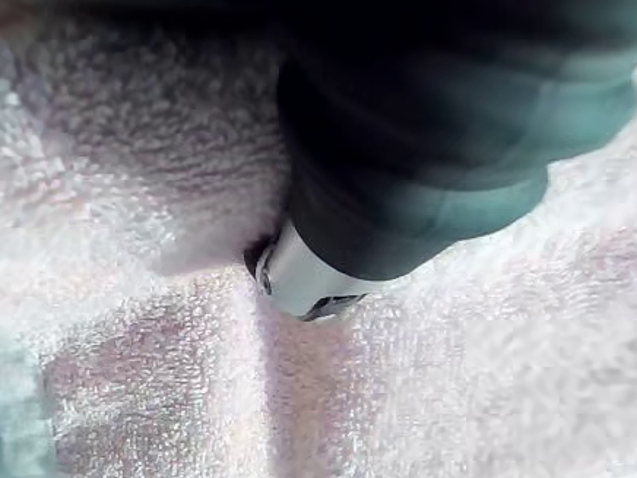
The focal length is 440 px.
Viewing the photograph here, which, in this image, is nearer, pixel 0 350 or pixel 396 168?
pixel 396 168

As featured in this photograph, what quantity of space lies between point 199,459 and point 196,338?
1.43 inches

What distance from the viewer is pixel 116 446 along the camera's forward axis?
0.386ft

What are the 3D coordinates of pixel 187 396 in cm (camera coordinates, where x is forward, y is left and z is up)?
(11.5, 3.4, -4.1)

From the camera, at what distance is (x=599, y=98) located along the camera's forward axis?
0.069 m

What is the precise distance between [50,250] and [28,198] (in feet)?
0.045

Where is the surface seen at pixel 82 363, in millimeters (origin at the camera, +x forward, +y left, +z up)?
(109, 60, -31)

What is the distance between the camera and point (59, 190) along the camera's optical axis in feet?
0.317

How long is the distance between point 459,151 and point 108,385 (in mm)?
100

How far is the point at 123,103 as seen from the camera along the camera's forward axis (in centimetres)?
9.2

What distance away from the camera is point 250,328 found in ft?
0.369

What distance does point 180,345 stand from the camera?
0.111m

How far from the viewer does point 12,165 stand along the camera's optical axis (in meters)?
0.093

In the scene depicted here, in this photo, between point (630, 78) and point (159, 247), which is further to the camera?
point (159, 247)

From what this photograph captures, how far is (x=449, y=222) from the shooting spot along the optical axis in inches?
3.17

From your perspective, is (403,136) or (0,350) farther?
(0,350)

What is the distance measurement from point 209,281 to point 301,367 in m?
0.033
